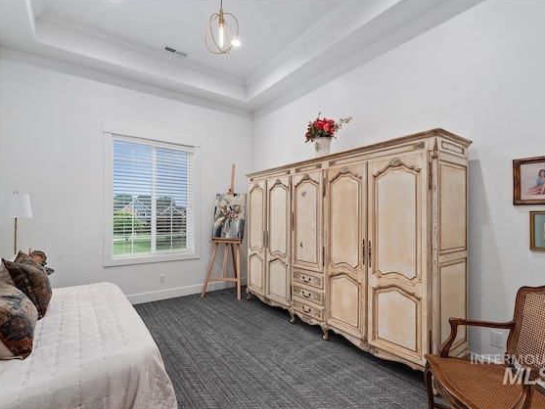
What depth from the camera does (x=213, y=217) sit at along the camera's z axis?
4.90m

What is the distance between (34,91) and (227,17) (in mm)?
2534

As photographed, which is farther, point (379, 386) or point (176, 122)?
point (176, 122)

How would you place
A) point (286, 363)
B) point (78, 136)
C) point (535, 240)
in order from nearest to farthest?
point (535, 240) → point (286, 363) → point (78, 136)

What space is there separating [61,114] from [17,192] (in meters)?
1.09

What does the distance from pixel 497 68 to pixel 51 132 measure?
4846mm

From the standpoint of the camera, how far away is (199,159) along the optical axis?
15.8ft

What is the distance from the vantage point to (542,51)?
6.92ft

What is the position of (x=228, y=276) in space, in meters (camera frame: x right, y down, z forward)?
(-0.77, 1.27, 5.05)

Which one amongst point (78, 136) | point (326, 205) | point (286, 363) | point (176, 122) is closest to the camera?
point (286, 363)

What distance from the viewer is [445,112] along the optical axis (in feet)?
8.74

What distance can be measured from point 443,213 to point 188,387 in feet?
7.85

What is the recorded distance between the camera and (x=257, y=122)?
17.5 ft

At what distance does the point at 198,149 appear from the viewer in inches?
189

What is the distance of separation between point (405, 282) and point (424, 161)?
0.97 meters

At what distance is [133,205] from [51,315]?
2309mm

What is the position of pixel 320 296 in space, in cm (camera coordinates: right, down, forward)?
(53, 101, 311)

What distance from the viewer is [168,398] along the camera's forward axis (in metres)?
1.69

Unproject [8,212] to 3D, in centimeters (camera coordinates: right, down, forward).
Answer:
(-263, 8, 290)

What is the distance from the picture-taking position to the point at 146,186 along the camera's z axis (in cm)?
444

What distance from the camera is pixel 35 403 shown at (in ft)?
4.32

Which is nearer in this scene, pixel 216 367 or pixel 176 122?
pixel 216 367
